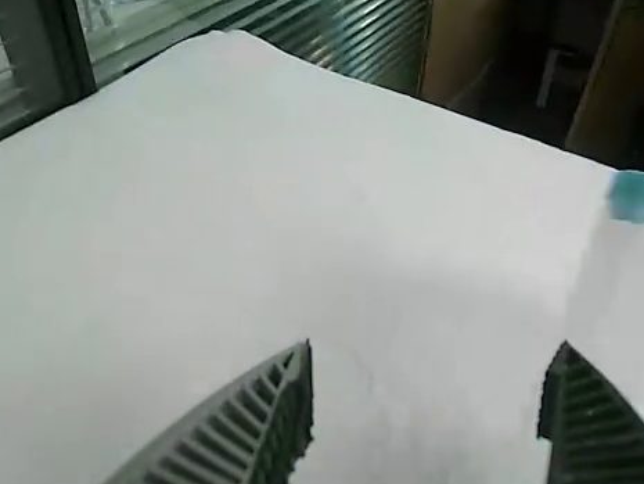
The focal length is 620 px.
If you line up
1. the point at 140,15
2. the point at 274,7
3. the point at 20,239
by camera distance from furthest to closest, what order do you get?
the point at 274,7 > the point at 140,15 > the point at 20,239

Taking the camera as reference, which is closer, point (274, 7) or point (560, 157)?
point (560, 157)

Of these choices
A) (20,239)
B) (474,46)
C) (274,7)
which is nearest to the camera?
(20,239)

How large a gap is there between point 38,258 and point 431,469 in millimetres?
310

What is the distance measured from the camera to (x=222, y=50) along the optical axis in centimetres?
69.1

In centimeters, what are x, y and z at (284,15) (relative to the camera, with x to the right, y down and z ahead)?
(-5.3, -32.2, 89.0)

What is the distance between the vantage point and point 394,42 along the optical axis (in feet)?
3.759

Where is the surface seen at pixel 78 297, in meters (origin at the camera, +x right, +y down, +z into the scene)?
(-0.165, 0.037, 0.432)

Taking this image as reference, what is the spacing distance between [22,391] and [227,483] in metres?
0.329

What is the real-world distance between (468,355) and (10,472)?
0.877 feet

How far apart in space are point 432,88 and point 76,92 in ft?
2.928

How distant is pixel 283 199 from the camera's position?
0.510m

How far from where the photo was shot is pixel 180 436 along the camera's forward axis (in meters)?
0.102

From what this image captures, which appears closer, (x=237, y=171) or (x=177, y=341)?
(x=177, y=341)

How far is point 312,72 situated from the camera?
661 mm

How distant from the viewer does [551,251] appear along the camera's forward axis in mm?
464

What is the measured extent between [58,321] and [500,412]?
0.933ft

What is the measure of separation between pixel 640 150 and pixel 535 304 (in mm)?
852

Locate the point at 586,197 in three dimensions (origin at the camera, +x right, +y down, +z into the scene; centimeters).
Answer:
(21.9, -3.7, 51.2)

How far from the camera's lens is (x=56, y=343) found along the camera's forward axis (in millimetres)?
403

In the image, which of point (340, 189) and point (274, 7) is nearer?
point (340, 189)

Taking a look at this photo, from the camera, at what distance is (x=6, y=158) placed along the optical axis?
0.549 meters

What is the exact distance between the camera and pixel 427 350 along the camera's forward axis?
1.303 ft
